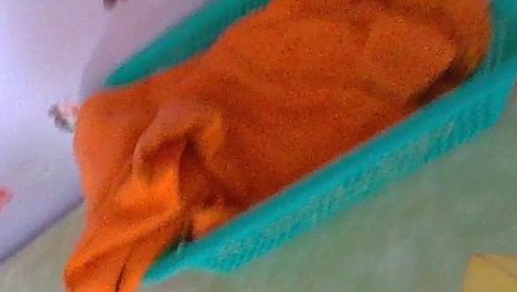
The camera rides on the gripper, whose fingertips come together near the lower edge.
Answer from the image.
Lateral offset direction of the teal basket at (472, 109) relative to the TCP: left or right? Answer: right
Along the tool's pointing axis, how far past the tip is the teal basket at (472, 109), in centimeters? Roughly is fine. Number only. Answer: 25
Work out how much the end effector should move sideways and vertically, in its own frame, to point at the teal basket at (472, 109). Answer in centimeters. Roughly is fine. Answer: 19 to the right, 9 down
